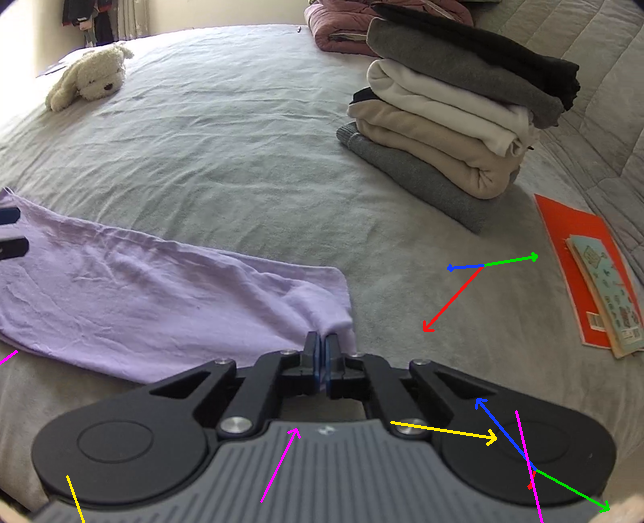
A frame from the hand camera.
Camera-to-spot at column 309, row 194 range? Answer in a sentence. It's 27.8 centimeters away.
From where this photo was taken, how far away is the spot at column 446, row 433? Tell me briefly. 5.0 centimeters from the camera.
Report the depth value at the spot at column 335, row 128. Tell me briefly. 37.7 centimeters, roughly.
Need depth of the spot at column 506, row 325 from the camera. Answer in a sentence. It's about 20.8 centimeters away.
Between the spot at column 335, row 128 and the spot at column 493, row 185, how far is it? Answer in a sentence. I get 22.6 centimeters.
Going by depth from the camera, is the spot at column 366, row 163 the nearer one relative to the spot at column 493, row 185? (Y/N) N
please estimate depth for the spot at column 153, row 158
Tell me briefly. Around 29.7 centimeters.
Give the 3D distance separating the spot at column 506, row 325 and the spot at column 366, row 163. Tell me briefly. Approximately 22.9 centimeters.
